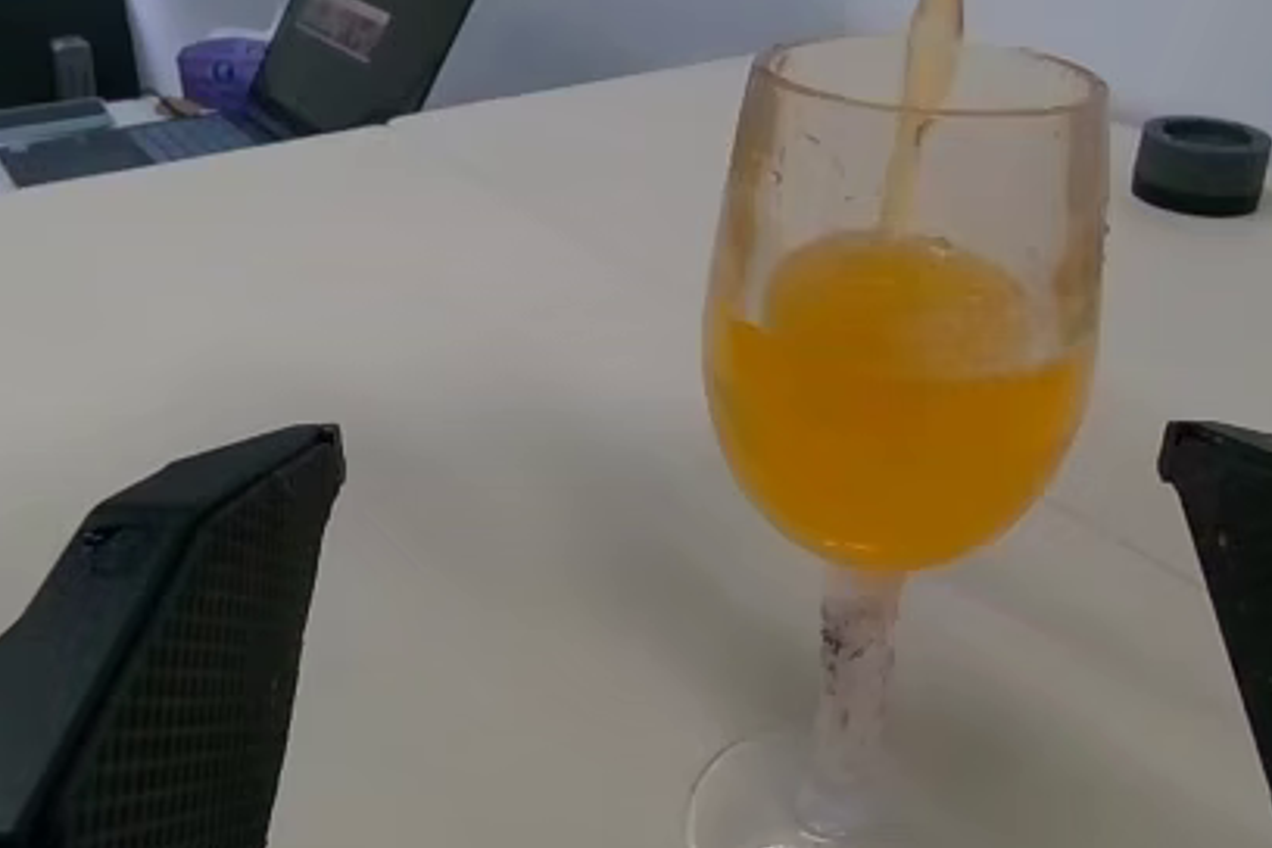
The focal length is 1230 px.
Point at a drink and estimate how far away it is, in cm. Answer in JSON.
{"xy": [899, 394], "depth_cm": 20.3}
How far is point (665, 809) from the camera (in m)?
0.281
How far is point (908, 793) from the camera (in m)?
0.286
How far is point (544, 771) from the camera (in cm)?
29.1
